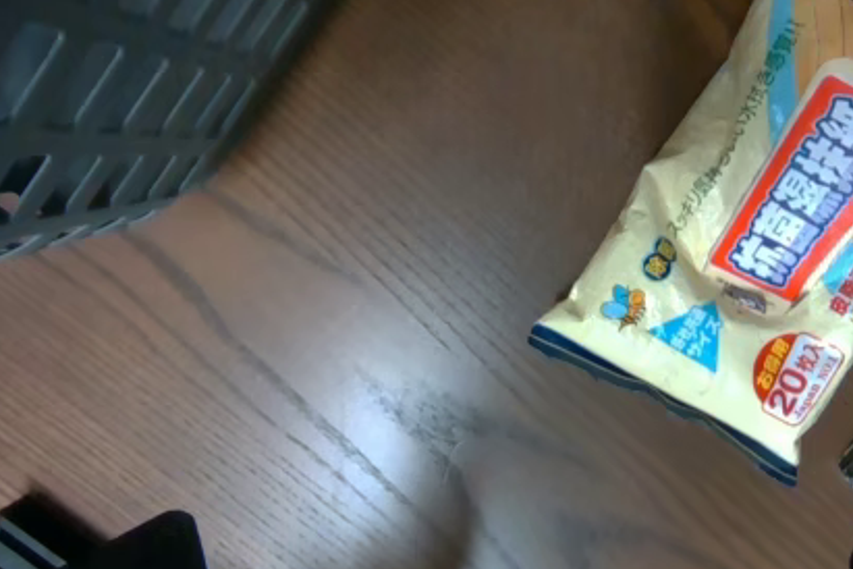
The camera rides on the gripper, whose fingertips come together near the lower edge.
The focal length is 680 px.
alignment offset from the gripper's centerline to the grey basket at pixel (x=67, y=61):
left by 113 mm / up by 56 mm
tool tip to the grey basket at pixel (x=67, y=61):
164 mm
